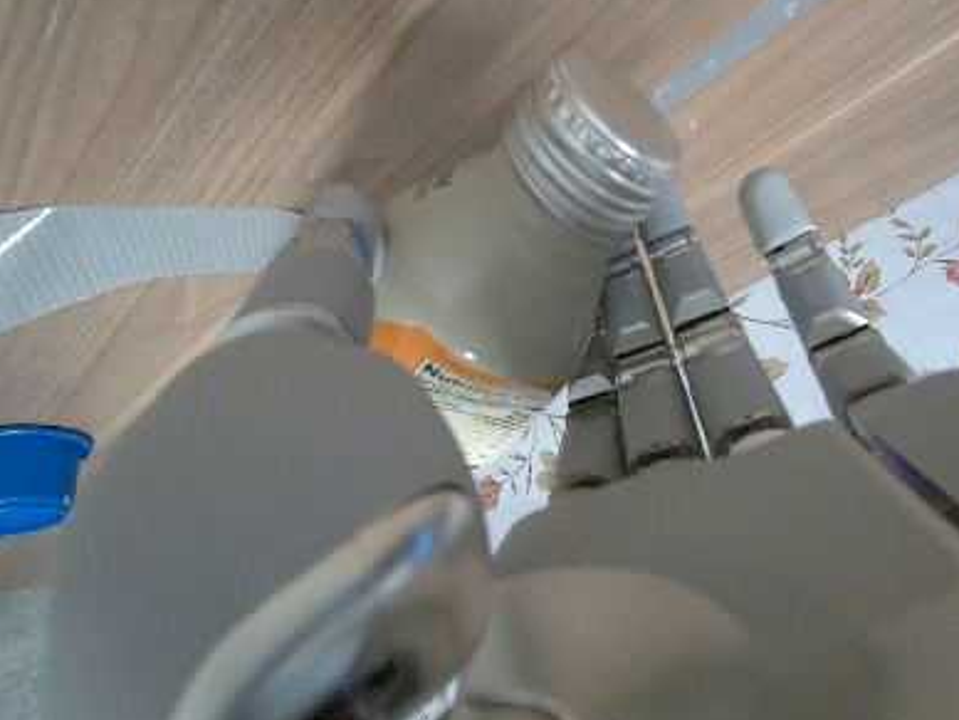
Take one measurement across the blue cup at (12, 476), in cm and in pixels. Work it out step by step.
Real span ~ 7.3 cm
Edge pixels: (9, 427), (17, 536)
Span in pixels = sqrt((17 - 9)**2 + (536 - 427)**2) = 109 px
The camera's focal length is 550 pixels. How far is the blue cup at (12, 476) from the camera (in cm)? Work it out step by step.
Depth = focal length * real span / span in pixels = 550 * 7.3 / 109 = 36.8 cm
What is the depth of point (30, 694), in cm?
65.7
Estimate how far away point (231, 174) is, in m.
0.230
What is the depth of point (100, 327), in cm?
29.3
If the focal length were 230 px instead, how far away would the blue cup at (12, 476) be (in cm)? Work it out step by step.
Depth = focal length * real span / span in pixels = 230 * 7.3 / 109 = 15.4 cm
